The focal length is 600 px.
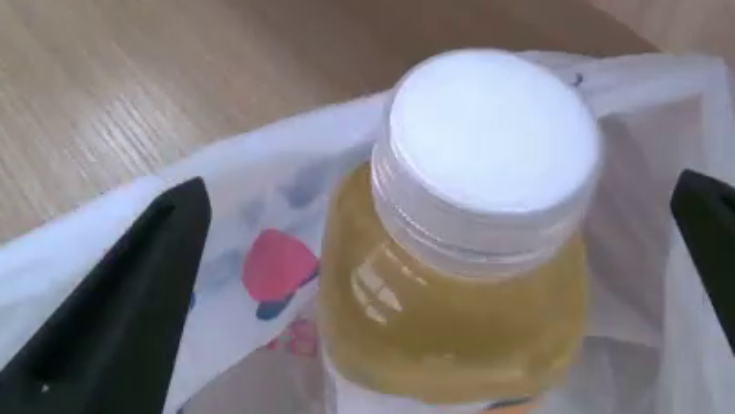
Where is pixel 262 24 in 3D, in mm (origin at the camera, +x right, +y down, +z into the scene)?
(-67, -117, 386)

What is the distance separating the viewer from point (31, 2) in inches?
14.71

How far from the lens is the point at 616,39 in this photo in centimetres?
37.5

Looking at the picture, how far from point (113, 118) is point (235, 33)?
3.77 inches

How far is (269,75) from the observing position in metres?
0.36

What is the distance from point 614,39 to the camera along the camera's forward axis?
1.234 ft

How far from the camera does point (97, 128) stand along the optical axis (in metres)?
0.33

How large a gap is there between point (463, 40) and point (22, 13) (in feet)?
0.91

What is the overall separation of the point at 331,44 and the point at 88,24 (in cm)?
14.8

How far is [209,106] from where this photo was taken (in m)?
0.34

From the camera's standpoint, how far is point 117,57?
0.36 meters

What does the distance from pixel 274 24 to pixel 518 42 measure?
0.16 m

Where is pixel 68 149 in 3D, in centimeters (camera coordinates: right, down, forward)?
(-15.7, -3.0, 31.6)

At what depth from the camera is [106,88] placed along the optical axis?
34.2cm

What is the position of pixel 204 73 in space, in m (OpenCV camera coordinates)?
(-0.096, -0.079, 0.356)

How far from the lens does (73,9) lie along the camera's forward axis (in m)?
0.37
